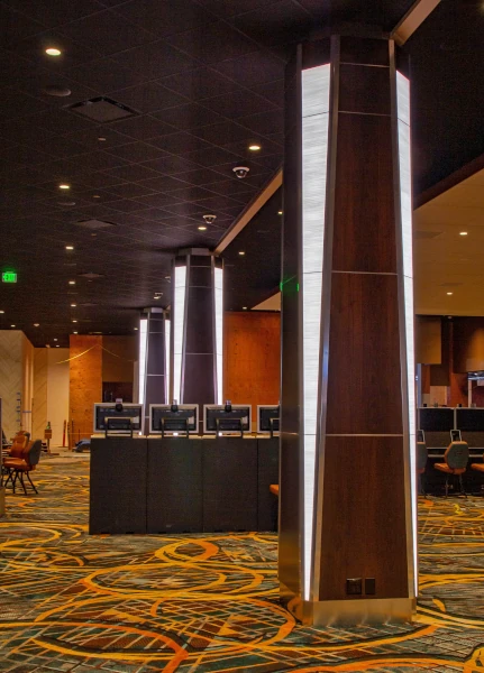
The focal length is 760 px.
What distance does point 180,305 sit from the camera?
13102 millimetres

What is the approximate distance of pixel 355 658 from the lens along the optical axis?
4152 mm

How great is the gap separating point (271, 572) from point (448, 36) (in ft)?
14.6

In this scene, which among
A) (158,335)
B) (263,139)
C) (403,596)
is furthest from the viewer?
(158,335)

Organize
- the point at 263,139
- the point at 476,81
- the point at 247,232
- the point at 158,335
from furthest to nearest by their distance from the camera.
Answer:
the point at 158,335
the point at 247,232
the point at 263,139
the point at 476,81

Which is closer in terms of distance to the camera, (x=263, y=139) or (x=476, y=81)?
(x=476, y=81)

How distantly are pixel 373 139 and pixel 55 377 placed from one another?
29.1m

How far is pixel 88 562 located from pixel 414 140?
17.1ft

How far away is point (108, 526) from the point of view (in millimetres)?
8430

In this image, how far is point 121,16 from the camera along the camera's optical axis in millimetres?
5402

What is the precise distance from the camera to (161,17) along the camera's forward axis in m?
5.40

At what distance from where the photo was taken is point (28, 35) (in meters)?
5.69

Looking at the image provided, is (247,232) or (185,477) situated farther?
(247,232)

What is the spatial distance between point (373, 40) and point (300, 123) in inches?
30.4

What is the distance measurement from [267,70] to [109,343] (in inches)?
932

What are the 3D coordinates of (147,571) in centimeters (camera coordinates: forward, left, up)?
(643, 80, -199)

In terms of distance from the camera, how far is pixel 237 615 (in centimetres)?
502

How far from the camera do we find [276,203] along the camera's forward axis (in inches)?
405

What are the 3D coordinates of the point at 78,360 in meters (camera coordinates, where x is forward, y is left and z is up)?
(28.36, 6.11, -0.90)

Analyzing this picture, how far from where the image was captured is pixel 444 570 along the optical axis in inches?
257

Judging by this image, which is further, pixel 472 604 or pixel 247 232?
pixel 247 232

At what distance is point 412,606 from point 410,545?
1.26ft

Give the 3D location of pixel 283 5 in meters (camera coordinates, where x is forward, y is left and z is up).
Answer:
(5.20, -0.28, 2.27)
